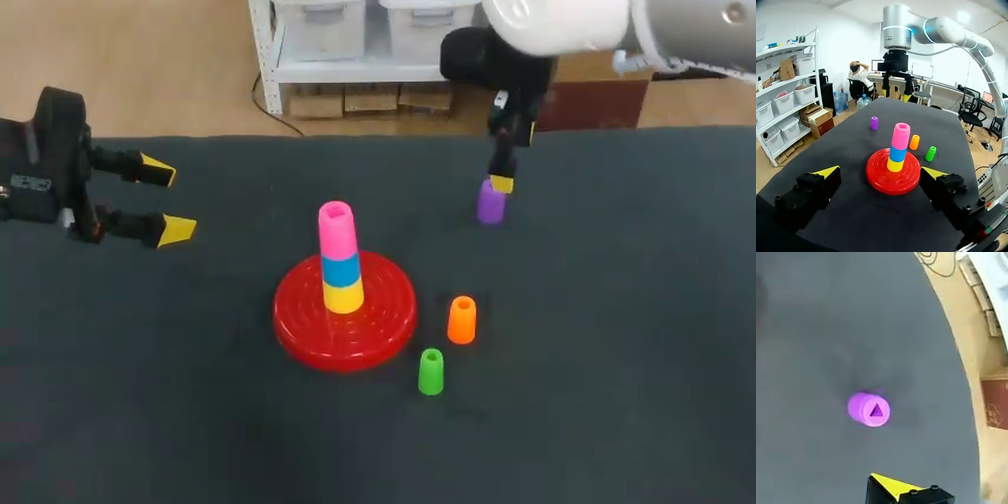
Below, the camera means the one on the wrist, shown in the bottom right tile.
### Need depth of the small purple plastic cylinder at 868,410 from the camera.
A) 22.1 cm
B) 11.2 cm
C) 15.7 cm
A) 22.1 cm

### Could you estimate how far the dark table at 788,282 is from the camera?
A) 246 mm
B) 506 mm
A) 246 mm

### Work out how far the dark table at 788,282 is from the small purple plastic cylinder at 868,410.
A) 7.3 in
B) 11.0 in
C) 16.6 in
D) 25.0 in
A) 7.3 in

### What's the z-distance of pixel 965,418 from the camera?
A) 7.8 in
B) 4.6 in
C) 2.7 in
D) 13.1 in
D) 13.1 in

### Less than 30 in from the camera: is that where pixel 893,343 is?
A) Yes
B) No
A) Yes

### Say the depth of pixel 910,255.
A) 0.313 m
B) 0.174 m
A) 0.313 m

